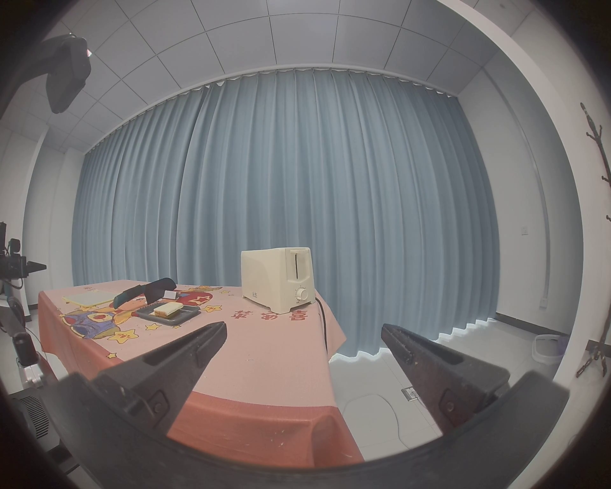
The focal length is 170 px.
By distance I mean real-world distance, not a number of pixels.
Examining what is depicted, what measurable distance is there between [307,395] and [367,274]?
1.172m

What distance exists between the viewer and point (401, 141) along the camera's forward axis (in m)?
1.222

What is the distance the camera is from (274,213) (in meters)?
1.209

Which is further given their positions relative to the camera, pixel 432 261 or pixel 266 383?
pixel 432 261

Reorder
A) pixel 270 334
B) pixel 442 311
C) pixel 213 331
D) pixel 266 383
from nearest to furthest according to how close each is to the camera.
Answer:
pixel 213 331 < pixel 266 383 < pixel 270 334 < pixel 442 311

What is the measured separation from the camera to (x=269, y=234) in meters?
1.197

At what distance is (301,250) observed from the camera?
42.2 cm

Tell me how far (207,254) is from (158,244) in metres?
0.547

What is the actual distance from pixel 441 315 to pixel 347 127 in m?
1.883

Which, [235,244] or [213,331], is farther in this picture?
[235,244]

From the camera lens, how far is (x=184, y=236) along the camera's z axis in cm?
119.5

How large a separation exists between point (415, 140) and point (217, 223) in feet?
6.274

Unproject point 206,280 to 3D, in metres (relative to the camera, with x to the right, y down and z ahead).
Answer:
(-0.807, 0.285, 1.215)

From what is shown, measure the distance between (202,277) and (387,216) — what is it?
155.1 centimetres

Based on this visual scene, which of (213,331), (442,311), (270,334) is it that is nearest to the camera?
(213,331)

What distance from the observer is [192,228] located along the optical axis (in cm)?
124.3

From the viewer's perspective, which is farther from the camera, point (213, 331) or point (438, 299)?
point (438, 299)

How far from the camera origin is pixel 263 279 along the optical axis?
0.420m

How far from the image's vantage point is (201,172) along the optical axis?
4.096 feet

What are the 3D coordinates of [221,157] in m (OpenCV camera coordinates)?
(-0.732, -0.763, 1.246)

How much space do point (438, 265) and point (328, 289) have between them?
3.266ft

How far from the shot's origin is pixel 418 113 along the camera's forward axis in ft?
3.981

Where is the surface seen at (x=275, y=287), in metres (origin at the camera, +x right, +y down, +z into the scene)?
(-0.073, 0.102, 0.391)
